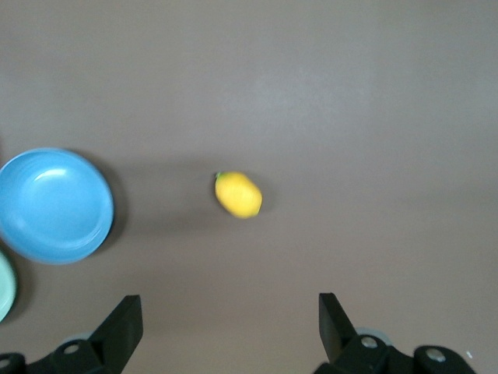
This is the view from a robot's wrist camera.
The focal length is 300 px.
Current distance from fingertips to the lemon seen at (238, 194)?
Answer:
The distance from the fingertips to the lemon seen at (238, 194) is 33 centimetres.
